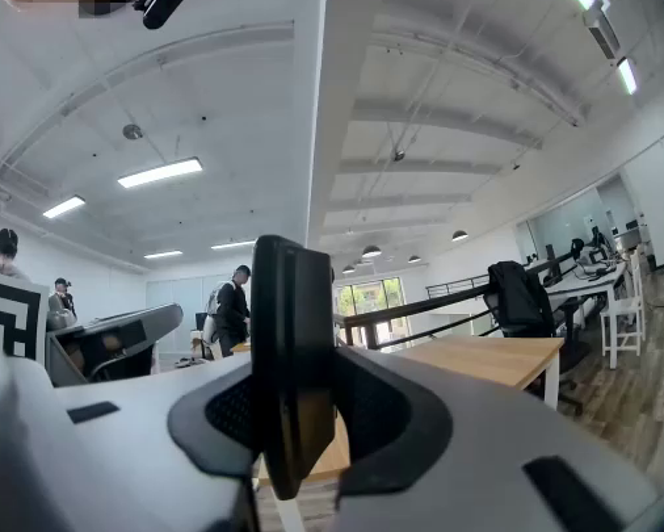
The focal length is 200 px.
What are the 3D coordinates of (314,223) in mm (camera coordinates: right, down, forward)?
(-227, -549, 2541)

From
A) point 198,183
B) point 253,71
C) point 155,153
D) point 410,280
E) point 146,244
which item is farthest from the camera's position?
point 410,280

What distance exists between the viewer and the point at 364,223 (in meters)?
6.641

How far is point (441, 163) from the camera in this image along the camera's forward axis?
4.167 metres

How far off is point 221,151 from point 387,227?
5.573 meters

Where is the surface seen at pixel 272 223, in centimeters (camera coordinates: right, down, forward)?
(-177.9, -125.6, 566.4)

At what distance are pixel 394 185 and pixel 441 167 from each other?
1256 mm

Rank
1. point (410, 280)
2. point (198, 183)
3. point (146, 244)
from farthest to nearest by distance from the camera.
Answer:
point (410, 280) → point (146, 244) → point (198, 183)

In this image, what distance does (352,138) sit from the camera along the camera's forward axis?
3095mm

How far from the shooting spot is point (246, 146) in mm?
2717

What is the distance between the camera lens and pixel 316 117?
952 mm

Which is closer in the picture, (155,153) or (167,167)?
(167,167)

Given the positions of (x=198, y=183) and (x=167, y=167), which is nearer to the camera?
(x=167, y=167)

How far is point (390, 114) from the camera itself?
248.7 cm

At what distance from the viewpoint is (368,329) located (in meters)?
1.386

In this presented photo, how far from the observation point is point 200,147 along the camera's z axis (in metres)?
2.453

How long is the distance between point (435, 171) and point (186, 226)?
22.017 ft

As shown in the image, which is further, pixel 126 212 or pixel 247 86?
pixel 126 212

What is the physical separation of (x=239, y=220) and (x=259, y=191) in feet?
4.870

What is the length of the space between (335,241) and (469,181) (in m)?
4.816

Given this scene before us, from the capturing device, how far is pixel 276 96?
6.528 ft

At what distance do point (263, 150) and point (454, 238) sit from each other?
5.854m

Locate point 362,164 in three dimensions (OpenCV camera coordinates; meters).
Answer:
(0.682, -2.114, 3.876)
